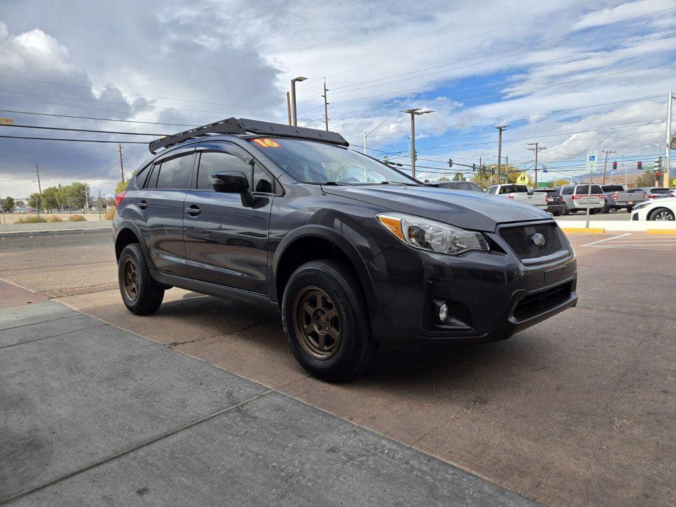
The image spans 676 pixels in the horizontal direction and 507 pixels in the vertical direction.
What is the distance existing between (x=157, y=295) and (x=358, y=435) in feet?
10.6

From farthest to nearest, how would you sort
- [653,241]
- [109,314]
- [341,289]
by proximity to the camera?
[653,241] > [109,314] > [341,289]

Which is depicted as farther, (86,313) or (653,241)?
(653,241)

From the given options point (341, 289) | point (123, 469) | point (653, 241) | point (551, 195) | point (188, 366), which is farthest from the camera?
point (551, 195)

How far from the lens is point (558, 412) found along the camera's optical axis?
2.75 metres

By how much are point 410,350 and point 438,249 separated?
140cm

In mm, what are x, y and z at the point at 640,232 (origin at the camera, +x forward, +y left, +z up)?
(14234, -8722, 601)

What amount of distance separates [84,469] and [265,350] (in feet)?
5.87

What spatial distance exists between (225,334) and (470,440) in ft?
8.44

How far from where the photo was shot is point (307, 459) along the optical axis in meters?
2.31

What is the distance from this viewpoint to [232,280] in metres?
3.88

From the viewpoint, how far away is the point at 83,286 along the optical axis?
6969mm

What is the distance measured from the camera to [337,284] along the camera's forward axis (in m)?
2.98

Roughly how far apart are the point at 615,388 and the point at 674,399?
0.30 m

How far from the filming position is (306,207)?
10.7 ft

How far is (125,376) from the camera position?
3.38m

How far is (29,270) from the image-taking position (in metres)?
8.76

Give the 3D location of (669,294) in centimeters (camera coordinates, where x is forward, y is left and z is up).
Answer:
(564, -379, -47)

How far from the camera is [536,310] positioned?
3045mm

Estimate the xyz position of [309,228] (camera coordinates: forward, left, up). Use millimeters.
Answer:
(3178, 185, 160)

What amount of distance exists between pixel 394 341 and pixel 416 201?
2.84 ft

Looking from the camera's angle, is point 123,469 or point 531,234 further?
point 531,234

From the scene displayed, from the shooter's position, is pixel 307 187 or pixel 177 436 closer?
pixel 177 436
